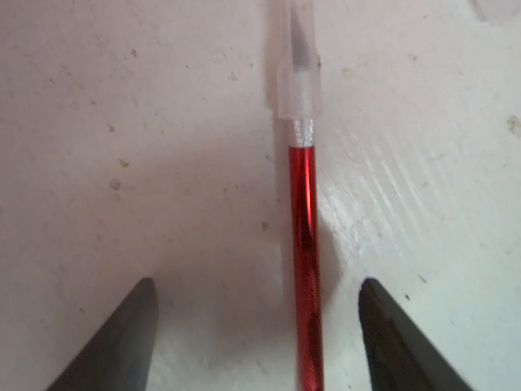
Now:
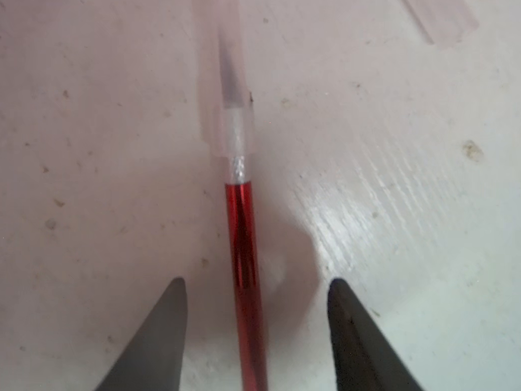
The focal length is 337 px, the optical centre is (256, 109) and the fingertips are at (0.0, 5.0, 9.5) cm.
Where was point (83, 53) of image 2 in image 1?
[152, 12]
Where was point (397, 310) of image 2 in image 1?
[442, 276]
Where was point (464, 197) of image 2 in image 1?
[505, 170]
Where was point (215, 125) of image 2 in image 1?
[283, 88]
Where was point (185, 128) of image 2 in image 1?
[250, 93]
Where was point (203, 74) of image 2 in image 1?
[269, 39]
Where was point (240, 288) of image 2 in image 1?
[299, 250]
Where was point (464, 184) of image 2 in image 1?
[506, 157]
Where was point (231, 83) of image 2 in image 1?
[300, 47]
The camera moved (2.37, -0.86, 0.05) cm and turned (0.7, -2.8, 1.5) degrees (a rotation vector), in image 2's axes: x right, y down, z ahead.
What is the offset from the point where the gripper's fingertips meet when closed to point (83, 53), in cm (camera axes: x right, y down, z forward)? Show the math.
Match in image 1: (152, 12)
Lens distortion: small
With the camera's turn undone = (152, 12) rotated by (-0.7, 2.8, -1.5) degrees = (168, 20)
Parallax in x = 168 − 83 = 85 px
Pixels from centre = 168 − 256 = -88 px
Depth = (focal length × move right − pixels from centre × move ahead) ÷ parallax = (337 × 2.37 − (-88) × 0.05) ÷ 85 = (798.69 − (-4.4)) ÷ 85 = 803.09 ÷ 85 = 9.4 cm
Right of the camera = (x − centre x) × depth ÷ focal length = (83 − 256) × 9.4 ÷ 337 = -4.8 cm
Down from the camera = (y − centre y) × depth ÷ focal length = (53 − 109) × 9.4 ÷ 337 = -1.6 cm
Offset = (right, down, depth) − fingertips = (-4.8, -1.6, 9.4) − (0.0, 5.0, 9.5) = (-4.8, -6.6, -0.1) cm
Between the fingers? no
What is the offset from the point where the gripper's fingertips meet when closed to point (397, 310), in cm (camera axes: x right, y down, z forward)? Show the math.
Match in image 1: (442, 276)
Lens distortion: small
With the camera's turn undone = (442, 276) rotated by (-0.7, 2.8, -1.5) degrees = (470, 281)
Parallax in x = 470 − 397 = 73 px
Pixels from centre = 470 − 256 = 214 px
Depth = (focal length × move right − pixels from centre × move ahead) ÷ parallax = (337 × 2.37 − 214 × 0.05) ÷ 73 = (798.69 − 10.7) ÷ 73 = 787.99 ÷ 73 = 10.8 cm
Right of the camera ≈ 4.5 cm
Down from the camera ≈ 6.1 cm
Offset = (right, down, depth) − fingertips = (4.5, 6.1, 10.8) − (0.0, 5.0, 9.5) = (4.5, 1.1, 1.3) cm
Between the fingers? maybe
